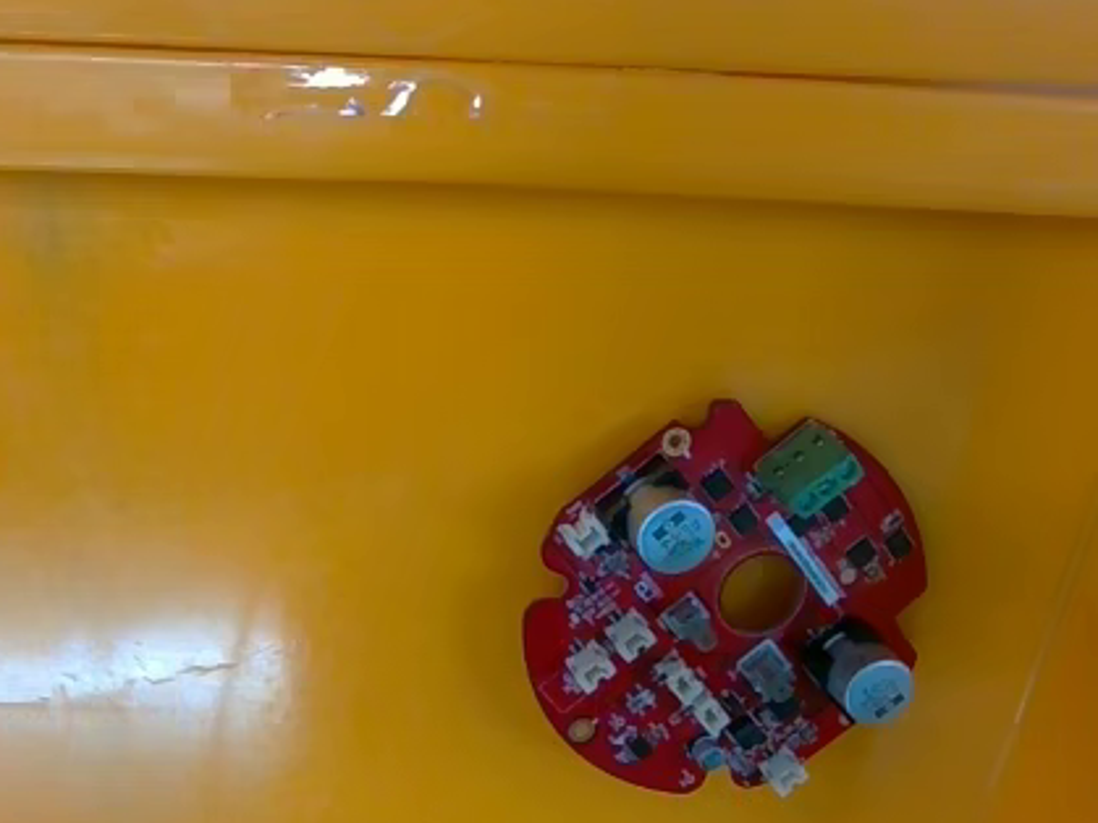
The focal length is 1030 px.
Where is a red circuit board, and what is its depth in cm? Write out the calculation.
Pixel: (868, 551)
Opposite edges: (571, 747), (872, 459)
Size in the image = sqrt((872 - 571)**2 + (747 - 459)**2) = 417 px
Real size ~ 9.1 cm
Depth = focal length * real size / size in the image = 1030 * 9.1 / 417 = 22.5 cm
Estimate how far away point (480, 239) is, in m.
0.20
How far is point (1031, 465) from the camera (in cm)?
22.1
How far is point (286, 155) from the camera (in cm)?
12.8
